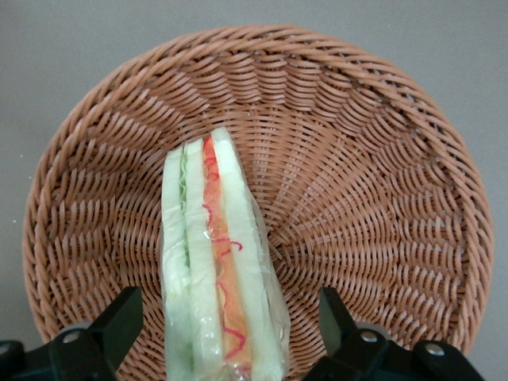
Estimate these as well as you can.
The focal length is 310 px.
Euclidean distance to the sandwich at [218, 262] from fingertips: 2.6 centimetres
